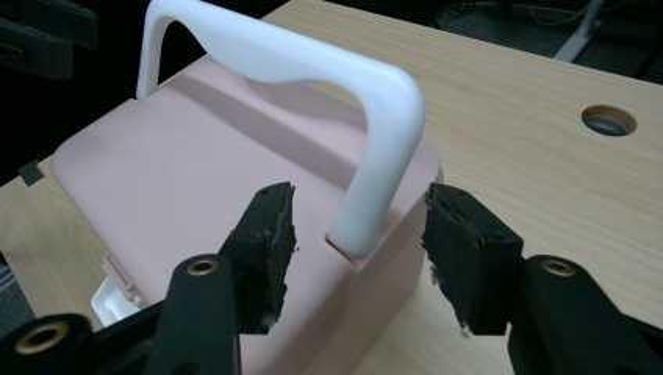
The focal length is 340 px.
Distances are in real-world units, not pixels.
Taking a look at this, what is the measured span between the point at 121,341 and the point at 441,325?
0.815 ft

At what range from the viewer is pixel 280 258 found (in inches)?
3.24

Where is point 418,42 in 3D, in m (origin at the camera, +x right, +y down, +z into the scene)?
(0.129, -0.213, 0.499)

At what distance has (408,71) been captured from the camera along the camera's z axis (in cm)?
46.2

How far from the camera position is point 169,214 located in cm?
16.9

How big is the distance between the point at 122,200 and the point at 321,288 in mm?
119

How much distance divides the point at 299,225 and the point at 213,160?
69mm

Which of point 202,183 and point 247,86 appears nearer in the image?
point 202,183

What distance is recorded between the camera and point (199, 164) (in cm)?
18.7

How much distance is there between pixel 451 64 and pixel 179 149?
1.278 ft

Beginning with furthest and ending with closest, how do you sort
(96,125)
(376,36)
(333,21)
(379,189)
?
(333,21), (376,36), (96,125), (379,189)

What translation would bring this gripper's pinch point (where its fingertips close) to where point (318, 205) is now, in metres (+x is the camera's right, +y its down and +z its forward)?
(-0.015, 0.002, 0.047)

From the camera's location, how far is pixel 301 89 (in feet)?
0.714

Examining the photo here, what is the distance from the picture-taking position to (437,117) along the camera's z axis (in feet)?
1.312

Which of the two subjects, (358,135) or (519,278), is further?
(358,135)

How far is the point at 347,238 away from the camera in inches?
5.58

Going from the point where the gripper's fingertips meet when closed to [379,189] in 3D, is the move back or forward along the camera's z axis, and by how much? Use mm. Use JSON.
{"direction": "forward", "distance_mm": 18}

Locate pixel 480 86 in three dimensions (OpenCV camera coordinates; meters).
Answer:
(0.187, -0.125, 0.422)

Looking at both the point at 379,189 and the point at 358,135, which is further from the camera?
the point at 358,135

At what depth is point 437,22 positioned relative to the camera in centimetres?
164.6

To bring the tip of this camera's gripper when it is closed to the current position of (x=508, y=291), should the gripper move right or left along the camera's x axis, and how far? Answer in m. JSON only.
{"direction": "right", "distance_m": 0.029}

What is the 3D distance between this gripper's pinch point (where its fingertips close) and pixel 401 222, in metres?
0.053

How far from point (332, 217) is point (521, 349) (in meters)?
0.094

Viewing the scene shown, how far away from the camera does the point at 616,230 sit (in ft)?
0.945

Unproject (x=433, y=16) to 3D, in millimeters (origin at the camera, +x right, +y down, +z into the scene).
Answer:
(501, -831, 1645)

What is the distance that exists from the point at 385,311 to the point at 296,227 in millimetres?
114

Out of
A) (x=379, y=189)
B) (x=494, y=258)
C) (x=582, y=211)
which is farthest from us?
(x=582, y=211)
